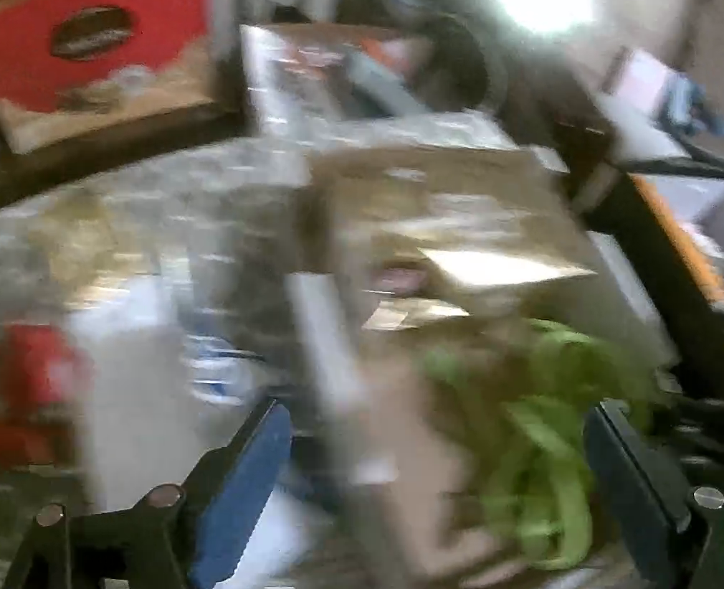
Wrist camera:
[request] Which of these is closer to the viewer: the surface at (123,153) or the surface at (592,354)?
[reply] the surface at (592,354)
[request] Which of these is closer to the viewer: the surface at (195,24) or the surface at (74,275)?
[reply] the surface at (74,275)
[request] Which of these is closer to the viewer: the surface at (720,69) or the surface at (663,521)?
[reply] the surface at (663,521)
